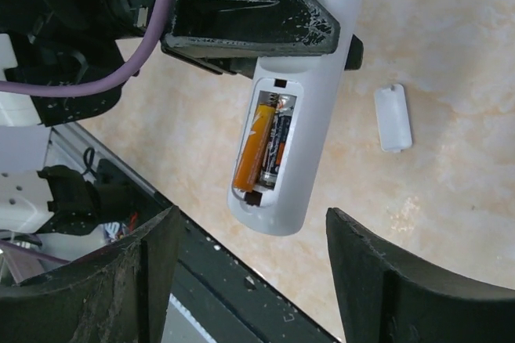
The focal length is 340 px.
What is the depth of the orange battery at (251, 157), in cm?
16.2
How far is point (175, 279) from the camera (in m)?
0.49
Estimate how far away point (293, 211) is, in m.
0.16
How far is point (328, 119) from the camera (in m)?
0.16
